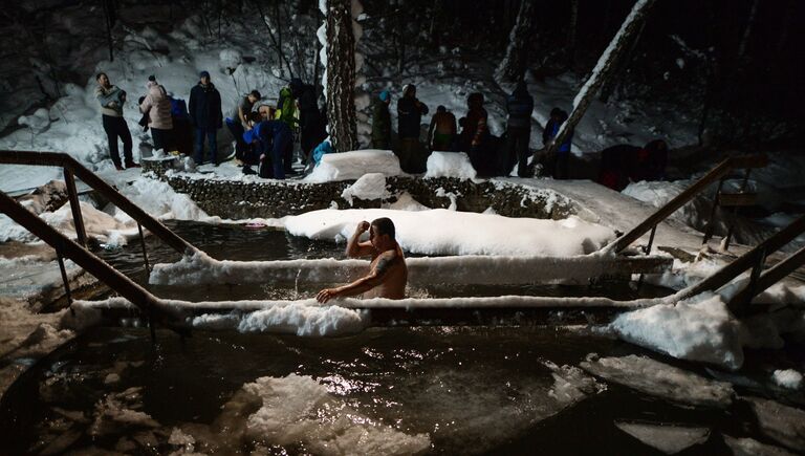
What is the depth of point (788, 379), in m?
3.199
